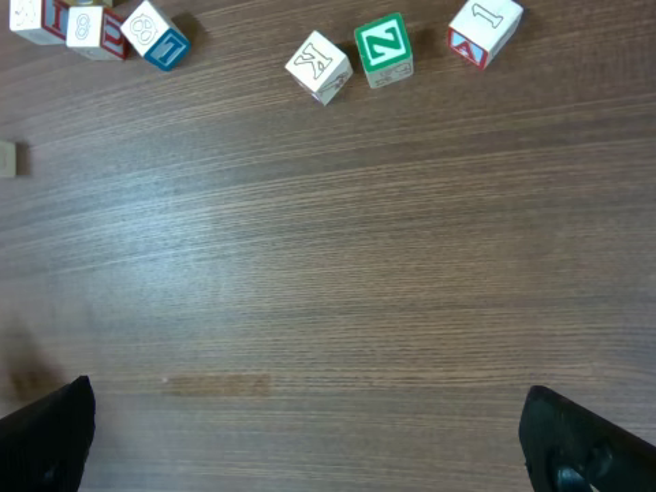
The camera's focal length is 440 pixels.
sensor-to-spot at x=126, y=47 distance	13 inches.
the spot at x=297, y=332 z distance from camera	12 inches.
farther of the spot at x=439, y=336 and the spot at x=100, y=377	The spot at x=100, y=377.
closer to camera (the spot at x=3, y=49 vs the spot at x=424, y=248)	The spot at x=424, y=248.
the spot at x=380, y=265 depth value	12 inches.
